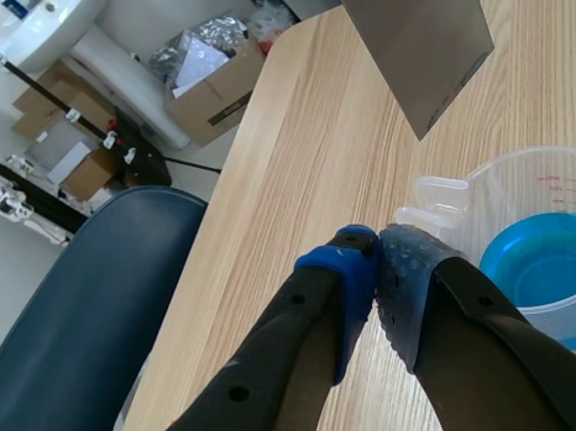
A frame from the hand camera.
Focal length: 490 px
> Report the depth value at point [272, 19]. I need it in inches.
about 82.0 inches
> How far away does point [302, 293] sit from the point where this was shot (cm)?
about 9.1 centimetres
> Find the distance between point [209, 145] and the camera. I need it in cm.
about 226.8 centimetres
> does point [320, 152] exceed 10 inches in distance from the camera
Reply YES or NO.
YES
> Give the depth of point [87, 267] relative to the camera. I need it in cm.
about 52.9 centimetres
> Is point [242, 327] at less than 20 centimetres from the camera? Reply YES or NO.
NO
